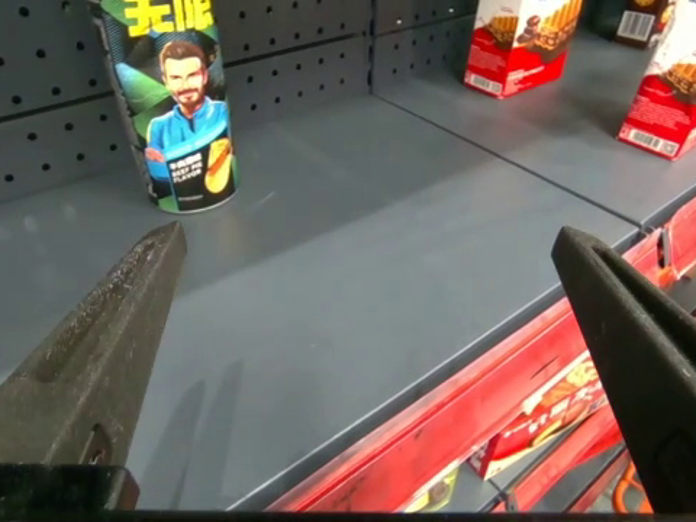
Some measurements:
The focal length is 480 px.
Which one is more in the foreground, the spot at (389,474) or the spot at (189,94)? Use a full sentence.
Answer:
When the spot at (389,474) and the spot at (189,94) are compared by distance to the camera, the closer is the spot at (389,474).
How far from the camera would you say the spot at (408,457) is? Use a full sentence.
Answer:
Along the camera's viewing axis, the spot at (408,457) is 0.239 meters out.
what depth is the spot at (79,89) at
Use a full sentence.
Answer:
The image puts the spot at (79,89) at a depth of 0.345 meters.
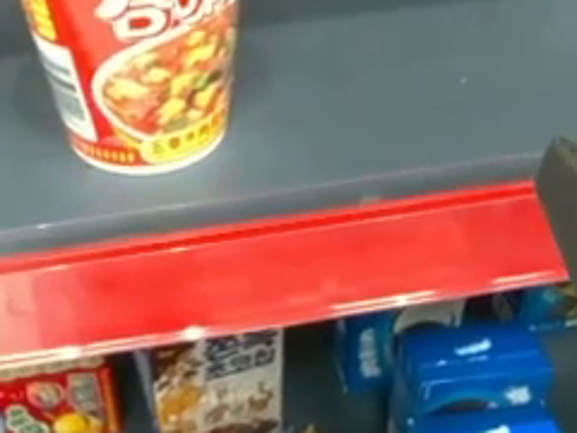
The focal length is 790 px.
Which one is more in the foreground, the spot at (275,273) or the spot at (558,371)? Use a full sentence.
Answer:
When the spot at (275,273) and the spot at (558,371) are compared by distance to the camera, the closer is the spot at (275,273).
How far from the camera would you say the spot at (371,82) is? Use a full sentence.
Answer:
Along the camera's viewing axis, the spot at (371,82) is 0.361 meters out.
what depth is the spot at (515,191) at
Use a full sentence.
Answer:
The image puts the spot at (515,191) at a depth of 0.319 meters.
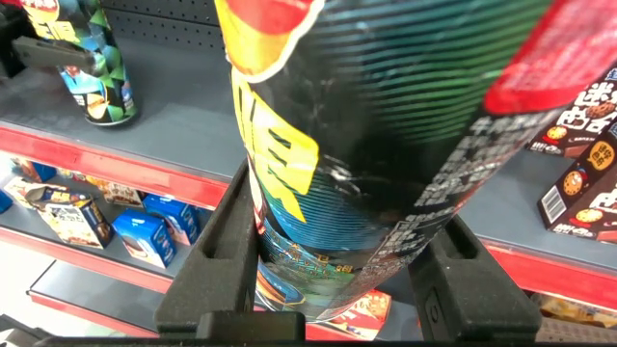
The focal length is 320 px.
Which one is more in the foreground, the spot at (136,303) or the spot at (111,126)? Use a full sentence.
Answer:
When the spot at (136,303) and the spot at (111,126) are compared by distance to the camera, the closer is the spot at (111,126).
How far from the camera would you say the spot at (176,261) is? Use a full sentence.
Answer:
Along the camera's viewing axis, the spot at (176,261) is 0.725 meters out.
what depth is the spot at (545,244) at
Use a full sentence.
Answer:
The image puts the spot at (545,244) at a depth of 0.362 meters.
